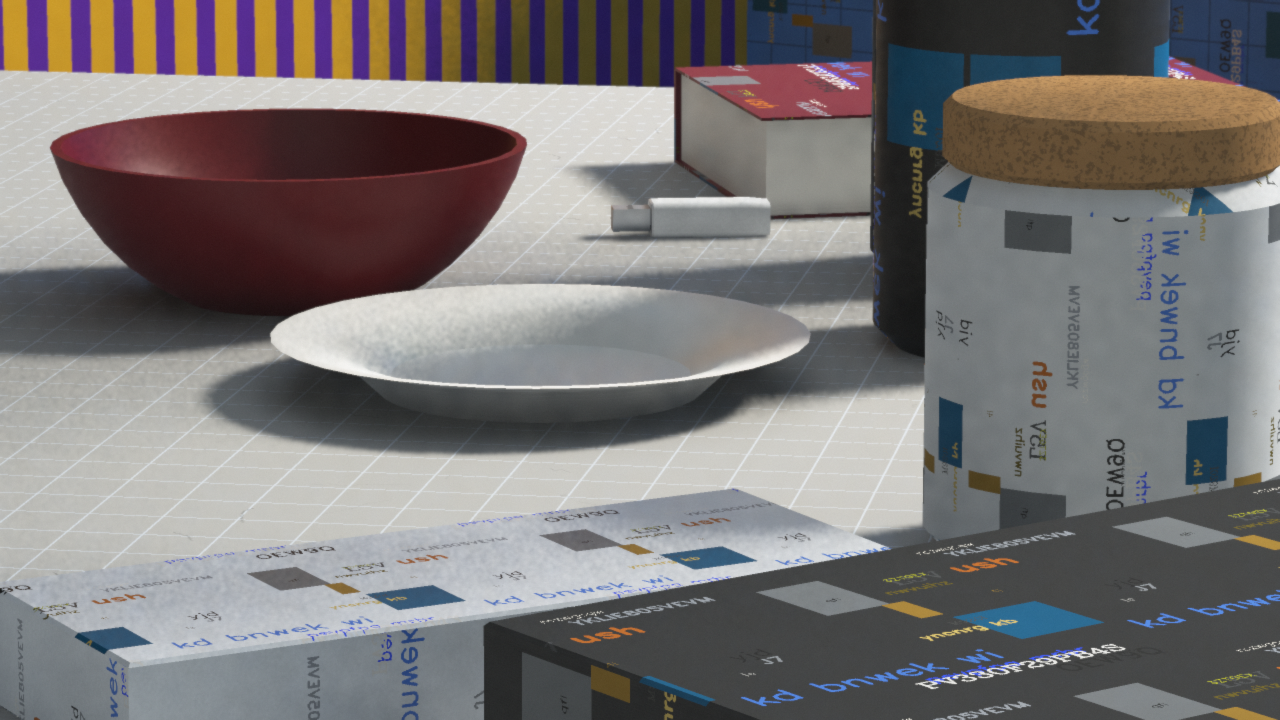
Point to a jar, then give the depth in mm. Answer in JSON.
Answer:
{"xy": [1099, 298], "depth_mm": 1011}

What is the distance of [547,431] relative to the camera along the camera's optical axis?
1.186 m

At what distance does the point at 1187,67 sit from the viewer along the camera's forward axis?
160.7 cm

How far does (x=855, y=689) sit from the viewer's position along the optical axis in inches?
31.87

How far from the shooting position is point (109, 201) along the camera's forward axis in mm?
1315

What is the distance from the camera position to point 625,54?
5053mm

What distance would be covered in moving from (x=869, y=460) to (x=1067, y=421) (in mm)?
142

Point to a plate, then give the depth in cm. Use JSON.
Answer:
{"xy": [540, 348], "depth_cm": 127.0}

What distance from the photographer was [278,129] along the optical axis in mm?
1421

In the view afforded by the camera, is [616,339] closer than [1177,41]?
Yes

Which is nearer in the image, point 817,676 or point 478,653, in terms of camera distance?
point 817,676

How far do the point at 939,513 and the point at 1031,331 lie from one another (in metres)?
0.053

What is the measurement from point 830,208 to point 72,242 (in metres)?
0.243

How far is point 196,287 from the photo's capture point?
1325 millimetres

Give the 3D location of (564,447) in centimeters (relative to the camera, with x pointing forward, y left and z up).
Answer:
(116.8, 1.9, -2.2)

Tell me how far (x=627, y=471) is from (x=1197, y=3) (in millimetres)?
3817

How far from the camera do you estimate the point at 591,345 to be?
4.180ft

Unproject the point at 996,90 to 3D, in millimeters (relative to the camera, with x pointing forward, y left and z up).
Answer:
(1054, -80, 61)

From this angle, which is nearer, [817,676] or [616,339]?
[817,676]
